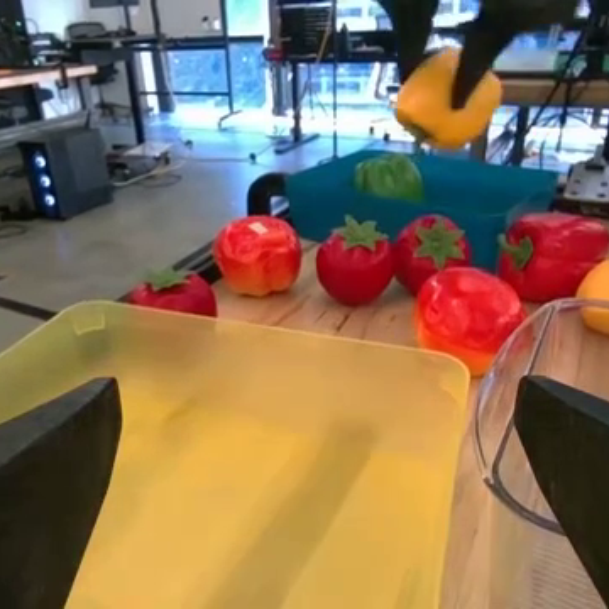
| gripper advance to level with the yellow bin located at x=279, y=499 | 14.6 centimetres |
| jaw alignment to the yellow bin | 0.4 centimetres to the left, 14.2 centimetres down |
